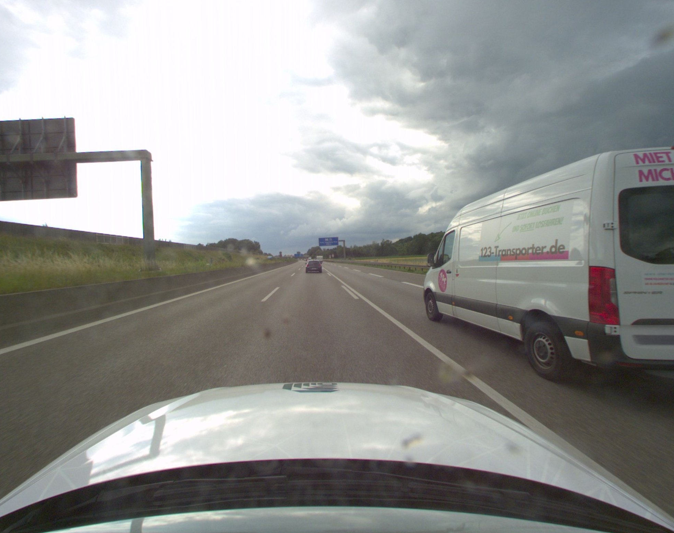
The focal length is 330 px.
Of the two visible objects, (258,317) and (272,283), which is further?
(272,283)

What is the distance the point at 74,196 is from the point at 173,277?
26.2 feet

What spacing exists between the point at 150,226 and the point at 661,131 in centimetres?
1810

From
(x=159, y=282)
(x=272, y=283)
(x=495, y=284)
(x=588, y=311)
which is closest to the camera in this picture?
(x=588, y=311)

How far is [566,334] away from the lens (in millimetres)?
4078

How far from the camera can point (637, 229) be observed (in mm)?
3266

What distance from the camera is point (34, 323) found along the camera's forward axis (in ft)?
22.2

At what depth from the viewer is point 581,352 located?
12.7 feet

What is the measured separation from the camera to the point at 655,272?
3082mm

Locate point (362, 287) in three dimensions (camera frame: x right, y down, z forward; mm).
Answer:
(1192, 1049, 17427)

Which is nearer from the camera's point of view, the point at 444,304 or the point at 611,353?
the point at 611,353

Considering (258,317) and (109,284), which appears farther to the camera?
(109,284)

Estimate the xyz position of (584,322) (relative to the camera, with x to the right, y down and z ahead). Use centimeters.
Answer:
(253, 57, 376)

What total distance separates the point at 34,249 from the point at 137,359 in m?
48.7

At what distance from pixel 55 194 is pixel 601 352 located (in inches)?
876

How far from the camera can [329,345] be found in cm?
591

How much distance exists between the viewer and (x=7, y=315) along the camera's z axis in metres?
6.20

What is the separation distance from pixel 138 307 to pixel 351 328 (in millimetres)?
7758

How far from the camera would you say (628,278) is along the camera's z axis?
331cm

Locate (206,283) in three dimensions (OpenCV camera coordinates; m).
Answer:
(-7.66, 0.98, 18.70)

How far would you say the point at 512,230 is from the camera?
511 cm

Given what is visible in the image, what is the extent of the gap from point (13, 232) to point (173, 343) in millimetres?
51321

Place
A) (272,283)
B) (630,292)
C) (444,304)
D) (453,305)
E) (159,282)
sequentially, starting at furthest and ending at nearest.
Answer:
1. (272,283)
2. (159,282)
3. (444,304)
4. (453,305)
5. (630,292)
